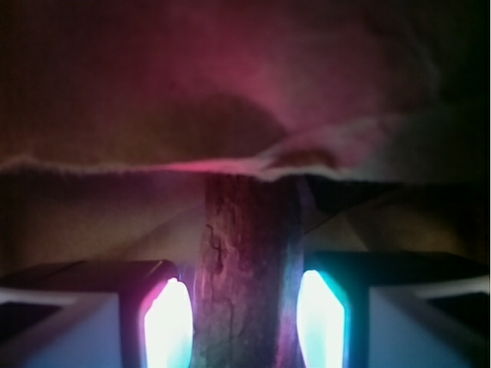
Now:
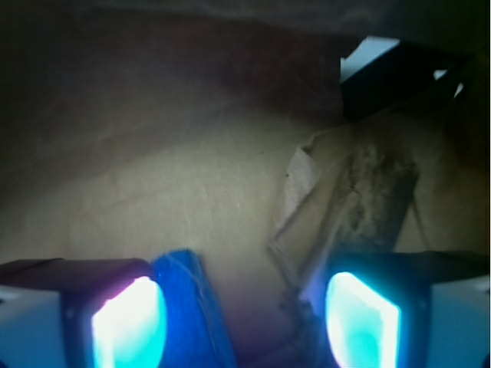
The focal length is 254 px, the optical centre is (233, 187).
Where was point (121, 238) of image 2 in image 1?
out of view
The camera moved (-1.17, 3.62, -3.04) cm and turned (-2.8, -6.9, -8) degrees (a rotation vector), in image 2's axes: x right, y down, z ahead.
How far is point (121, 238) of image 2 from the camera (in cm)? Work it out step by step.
Match in image 1: out of view, so can't triangulate
Depth: about 8.2 cm
